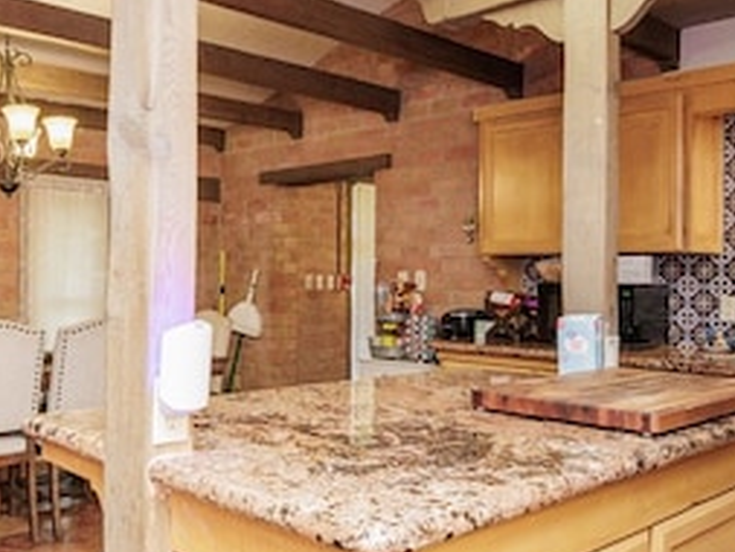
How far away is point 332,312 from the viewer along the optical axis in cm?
603

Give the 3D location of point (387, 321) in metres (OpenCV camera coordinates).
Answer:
(0.12, 0.29, 5.18)

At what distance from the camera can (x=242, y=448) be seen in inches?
59.0

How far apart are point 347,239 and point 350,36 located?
6.97ft

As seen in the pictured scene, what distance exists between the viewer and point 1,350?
3689 millimetres

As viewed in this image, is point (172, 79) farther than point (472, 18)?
No

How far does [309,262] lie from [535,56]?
2.31m

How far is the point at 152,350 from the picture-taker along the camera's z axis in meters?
1.43

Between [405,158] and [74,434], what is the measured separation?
3.87m

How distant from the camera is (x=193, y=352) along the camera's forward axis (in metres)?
1.41

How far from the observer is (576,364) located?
245 centimetres

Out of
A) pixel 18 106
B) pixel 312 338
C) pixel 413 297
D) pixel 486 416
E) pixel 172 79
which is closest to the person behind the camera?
pixel 172 79

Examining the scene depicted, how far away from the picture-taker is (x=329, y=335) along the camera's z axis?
19.8ft

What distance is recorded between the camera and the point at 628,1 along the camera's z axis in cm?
284

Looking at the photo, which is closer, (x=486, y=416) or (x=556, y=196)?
(x=486, y=416)

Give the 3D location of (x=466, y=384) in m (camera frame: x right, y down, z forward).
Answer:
(0.28, 0.31, 2.32)

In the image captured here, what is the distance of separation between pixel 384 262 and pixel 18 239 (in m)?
2.58

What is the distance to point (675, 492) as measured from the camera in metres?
1.65

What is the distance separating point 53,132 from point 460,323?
2.29m

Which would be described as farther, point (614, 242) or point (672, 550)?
point (614, 242)

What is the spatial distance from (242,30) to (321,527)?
426 centimetres

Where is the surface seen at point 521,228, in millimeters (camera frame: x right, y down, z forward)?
(802, -249, 4273)

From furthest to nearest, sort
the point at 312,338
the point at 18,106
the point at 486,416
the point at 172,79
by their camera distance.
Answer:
the point at 312,338 → the point at 18,106 → the point at 486,416 → the point at 172,79
